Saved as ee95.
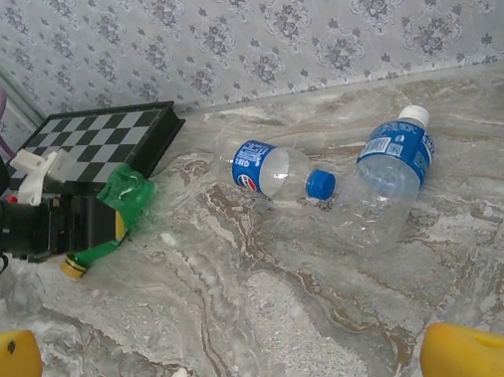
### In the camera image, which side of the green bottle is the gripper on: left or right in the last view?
Right.

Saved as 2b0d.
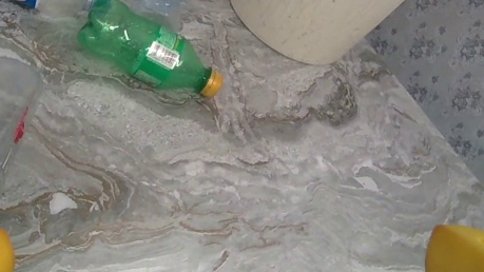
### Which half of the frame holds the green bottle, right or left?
Left.

